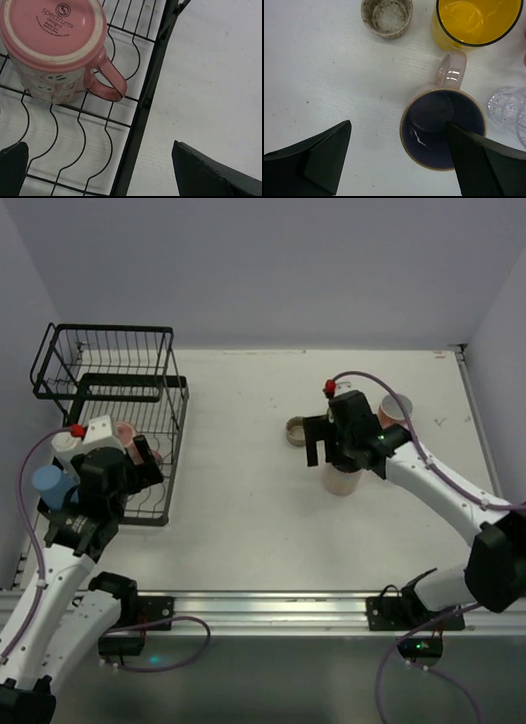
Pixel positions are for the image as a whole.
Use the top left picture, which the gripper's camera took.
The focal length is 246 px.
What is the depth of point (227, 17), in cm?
38.9
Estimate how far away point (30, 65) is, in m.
0.183
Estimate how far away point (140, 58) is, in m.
0.346
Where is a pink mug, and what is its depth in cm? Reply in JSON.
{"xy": [54, 31], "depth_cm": 18.2}
